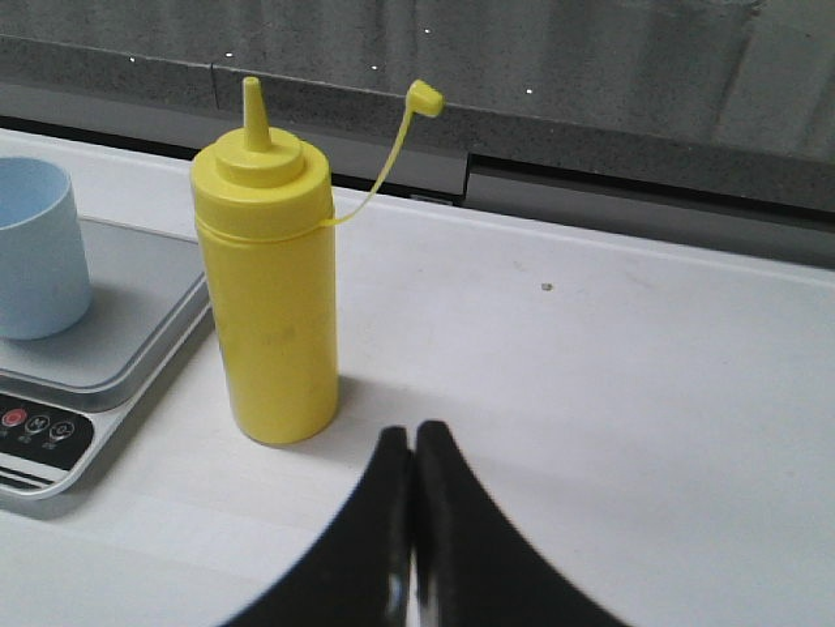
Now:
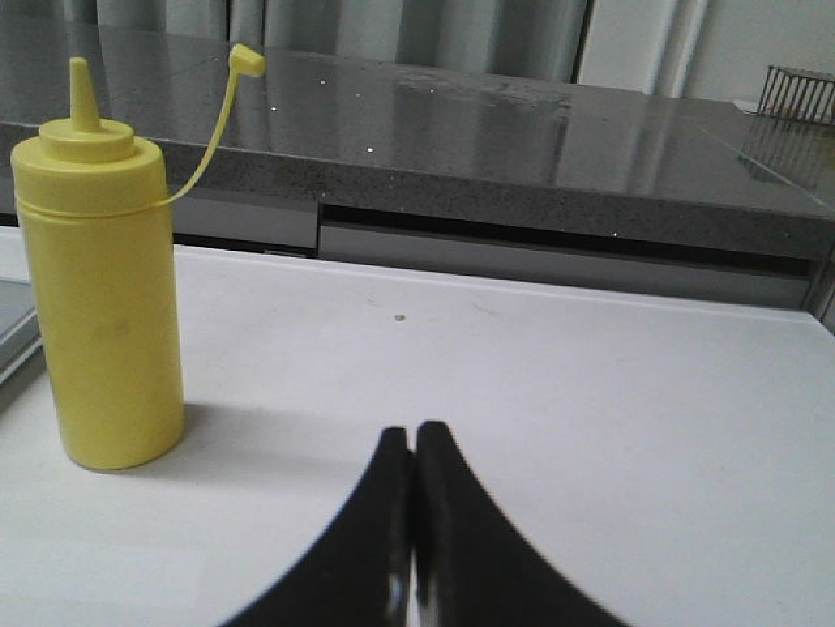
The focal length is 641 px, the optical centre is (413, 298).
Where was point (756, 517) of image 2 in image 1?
out of view
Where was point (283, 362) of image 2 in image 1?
[428, 333]
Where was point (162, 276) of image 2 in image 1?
[325, 287]
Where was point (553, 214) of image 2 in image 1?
[735, 178]
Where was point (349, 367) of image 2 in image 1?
[493, 344]
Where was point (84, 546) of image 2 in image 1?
[252, 521]
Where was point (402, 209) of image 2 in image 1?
[559, 164]
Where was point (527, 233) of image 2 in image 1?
[699, 190]
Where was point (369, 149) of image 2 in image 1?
[529, 90]
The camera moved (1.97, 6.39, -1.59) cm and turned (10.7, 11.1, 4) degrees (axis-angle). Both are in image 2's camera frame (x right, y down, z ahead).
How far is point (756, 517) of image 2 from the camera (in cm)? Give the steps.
Match in image 1: out of view, so can't triangulate
Estimated depth: about 35.8 cm
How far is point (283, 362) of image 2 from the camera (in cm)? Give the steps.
Match in image 1: (428, 333)
Lens distortion: small
With the camera's turn undone = (428, 333) rotated by (-10.7, -11.1, -4) degrees = (308, 461)
Disparity in y = 461 - 362 = 99 px
Pixels from centre = 461 - 298 = 163 px
Depth = (focal length * move down - pixels from centre * move ahead) / disparity = (641 * 6.39 - 163 * (-1.59)) / 99 = (4095.99 - (-259.17)) / 99 = 4355.16 / 99 = 44.0 cm
